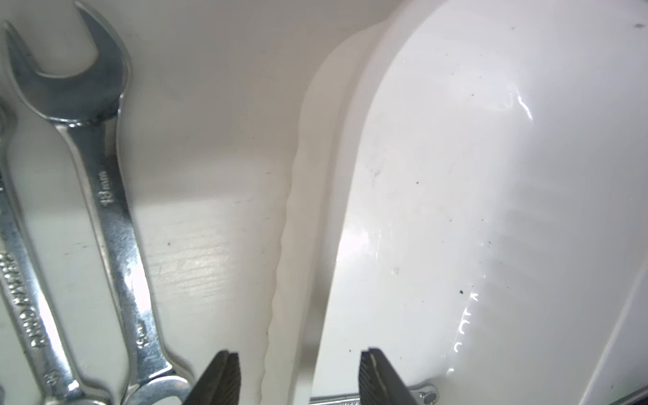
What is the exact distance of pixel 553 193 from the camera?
184mm

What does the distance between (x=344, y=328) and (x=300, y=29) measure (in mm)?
147

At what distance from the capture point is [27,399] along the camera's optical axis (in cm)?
13.1

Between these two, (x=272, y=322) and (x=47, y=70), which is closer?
(x=47, y=70)

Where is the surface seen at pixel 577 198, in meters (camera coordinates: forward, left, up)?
(0.176, -0.131, 0.002)

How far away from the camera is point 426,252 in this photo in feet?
0.621

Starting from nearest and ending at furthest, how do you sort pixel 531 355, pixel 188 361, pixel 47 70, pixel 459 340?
1. pixel 47 70
2. pixel 188 361
3. pixel 531 355
4. pixel 459 340

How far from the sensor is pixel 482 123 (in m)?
0.172

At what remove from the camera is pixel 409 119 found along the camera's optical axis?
0.155 meters

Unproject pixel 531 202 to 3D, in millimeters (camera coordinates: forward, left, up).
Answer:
(194, -120, 1)

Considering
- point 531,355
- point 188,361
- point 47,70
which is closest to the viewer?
point 47,70

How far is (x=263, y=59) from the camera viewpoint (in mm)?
122

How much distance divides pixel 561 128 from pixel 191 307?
0.204 meters

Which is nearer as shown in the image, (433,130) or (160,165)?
(160,165)

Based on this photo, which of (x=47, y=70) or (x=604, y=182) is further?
(x=604, y=182)

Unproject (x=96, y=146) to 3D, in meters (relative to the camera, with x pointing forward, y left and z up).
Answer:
(0.110, 0.083, 0.019)

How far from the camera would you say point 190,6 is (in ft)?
0.352

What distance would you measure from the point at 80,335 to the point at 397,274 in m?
0.155

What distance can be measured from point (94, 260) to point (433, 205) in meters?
0.163

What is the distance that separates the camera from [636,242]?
0.159m

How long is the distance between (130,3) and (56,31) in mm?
25

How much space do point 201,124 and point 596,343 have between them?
0.701 ft

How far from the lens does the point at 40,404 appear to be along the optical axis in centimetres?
13.4
